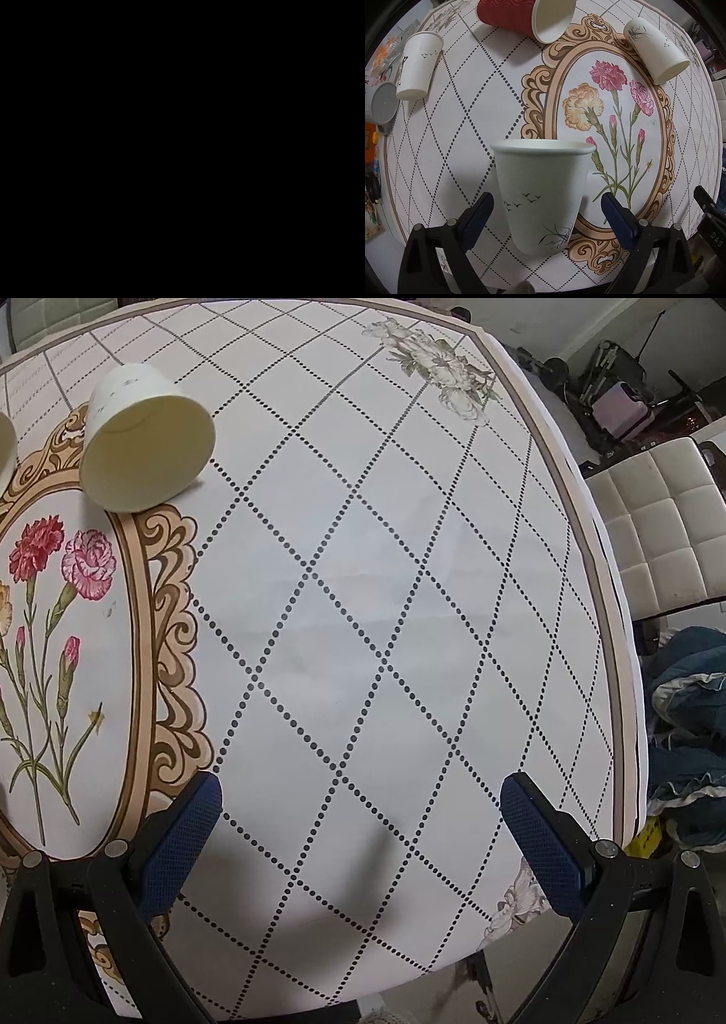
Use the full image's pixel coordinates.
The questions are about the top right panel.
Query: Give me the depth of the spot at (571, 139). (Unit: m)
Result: 0.14
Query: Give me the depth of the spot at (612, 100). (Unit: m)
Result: 0.14
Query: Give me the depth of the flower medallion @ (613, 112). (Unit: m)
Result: 0.14
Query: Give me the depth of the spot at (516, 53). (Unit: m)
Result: 0.13
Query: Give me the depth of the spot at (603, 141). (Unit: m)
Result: 0.14
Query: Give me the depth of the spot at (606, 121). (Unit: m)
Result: 0.14
